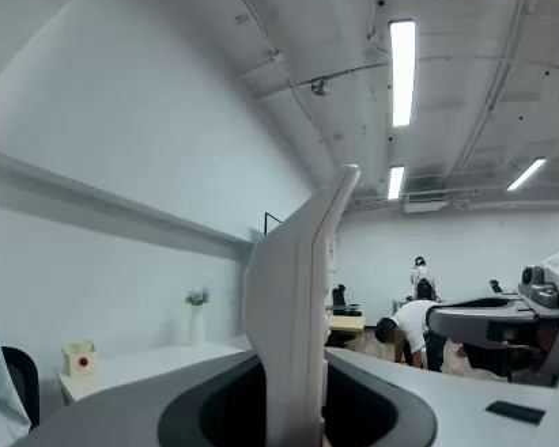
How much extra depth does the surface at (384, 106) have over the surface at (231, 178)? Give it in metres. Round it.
0.9 m
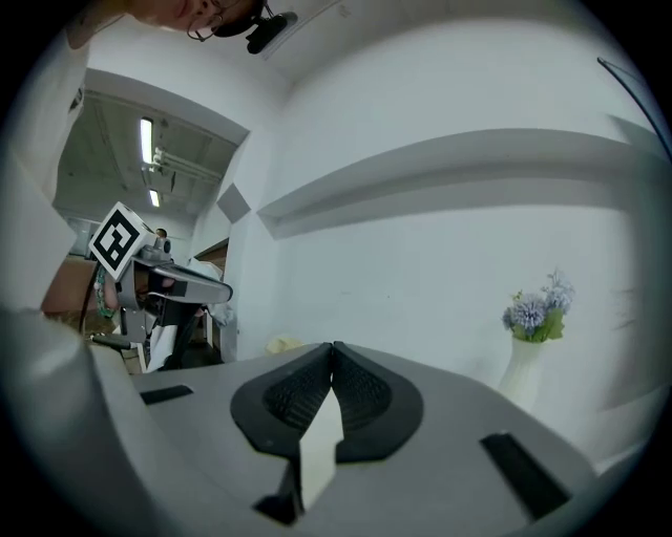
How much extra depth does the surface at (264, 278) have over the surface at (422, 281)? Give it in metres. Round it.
0.5 m
